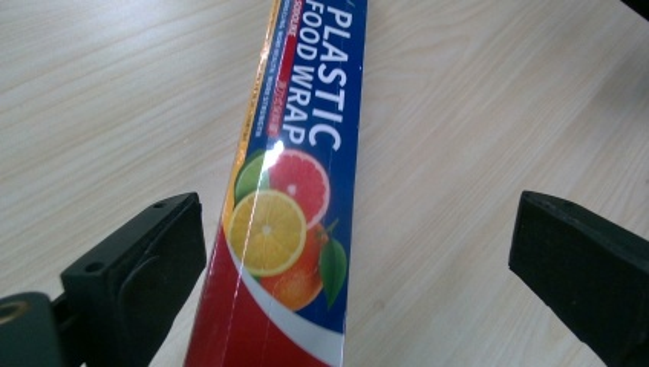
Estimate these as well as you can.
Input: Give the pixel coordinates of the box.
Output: x=306, y=153
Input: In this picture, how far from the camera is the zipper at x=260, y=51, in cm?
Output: Zipper not visible
